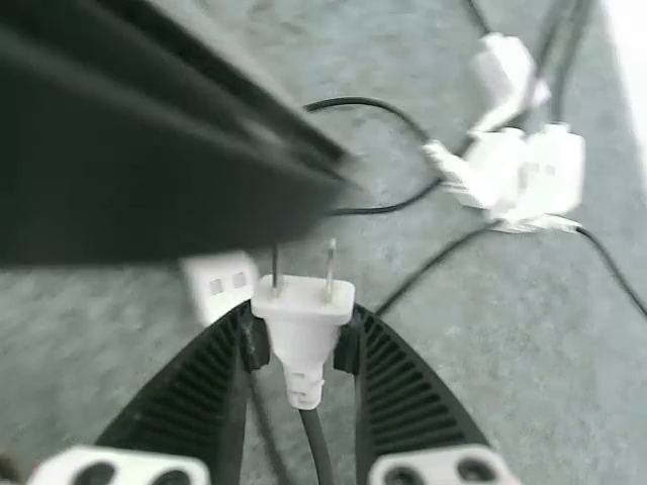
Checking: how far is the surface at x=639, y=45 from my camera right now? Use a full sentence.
The distance between the camera and the surface at x=639, y=45 comes out to 385mm.
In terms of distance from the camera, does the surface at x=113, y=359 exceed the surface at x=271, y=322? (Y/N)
Y
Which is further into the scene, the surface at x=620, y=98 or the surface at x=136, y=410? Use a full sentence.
From the camera's viewpoint, the farther of the surface at x=620, y=98 and the surface at x=136, y=410 is the surface at x=620, y=98.
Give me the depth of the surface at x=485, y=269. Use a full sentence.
As far as I can tell, the surface at x=485, y=269 is 328mm from the camera.
